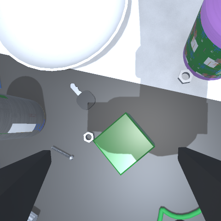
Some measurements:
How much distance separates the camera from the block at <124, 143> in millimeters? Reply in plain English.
About 246 millimeters.

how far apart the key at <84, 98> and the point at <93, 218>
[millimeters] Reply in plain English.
approx 160 millimeters

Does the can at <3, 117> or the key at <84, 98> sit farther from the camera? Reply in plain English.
The key, by depth.

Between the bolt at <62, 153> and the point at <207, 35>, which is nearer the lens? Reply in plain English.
The point at <207, 35> is nearer the lens.

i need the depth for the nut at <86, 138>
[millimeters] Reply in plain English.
Somewhere near 301 millimeters.

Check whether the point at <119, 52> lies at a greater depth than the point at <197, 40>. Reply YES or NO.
YES

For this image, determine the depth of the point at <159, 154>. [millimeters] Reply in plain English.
I'd say 287 millimeters.

